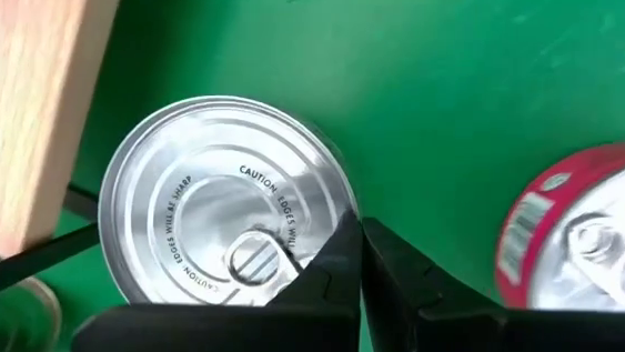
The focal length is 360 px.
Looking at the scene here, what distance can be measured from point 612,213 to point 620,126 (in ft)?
0.143

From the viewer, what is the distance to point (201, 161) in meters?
0.112

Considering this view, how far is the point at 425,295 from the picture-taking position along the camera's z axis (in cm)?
6.1

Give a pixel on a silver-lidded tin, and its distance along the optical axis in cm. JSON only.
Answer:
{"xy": [224, 219], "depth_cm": 11.4}

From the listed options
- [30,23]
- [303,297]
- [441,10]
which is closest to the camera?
[303,297]

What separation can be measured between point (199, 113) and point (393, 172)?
7.2 centimetres

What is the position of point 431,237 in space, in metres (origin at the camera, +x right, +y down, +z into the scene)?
(0.046, 0.023, 0.137)

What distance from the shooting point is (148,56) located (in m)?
0.139

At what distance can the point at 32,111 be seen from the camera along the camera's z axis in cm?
10.1

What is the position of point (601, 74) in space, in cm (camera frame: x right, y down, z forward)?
(9.9, -3.5, 12.0)

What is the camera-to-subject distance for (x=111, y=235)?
0.382ft

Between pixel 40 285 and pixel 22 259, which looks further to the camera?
pixel 40 285

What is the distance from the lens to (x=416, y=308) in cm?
5.8

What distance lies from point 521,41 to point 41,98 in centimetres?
15.1

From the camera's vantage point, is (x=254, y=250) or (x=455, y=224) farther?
(x=455, y=224)

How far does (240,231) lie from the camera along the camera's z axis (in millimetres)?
114

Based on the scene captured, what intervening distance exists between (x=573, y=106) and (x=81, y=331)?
0.489ft

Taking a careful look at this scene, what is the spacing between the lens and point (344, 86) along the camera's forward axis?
0.433 ft

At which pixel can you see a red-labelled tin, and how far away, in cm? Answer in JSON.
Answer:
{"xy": [591, 245], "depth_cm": 10.0}
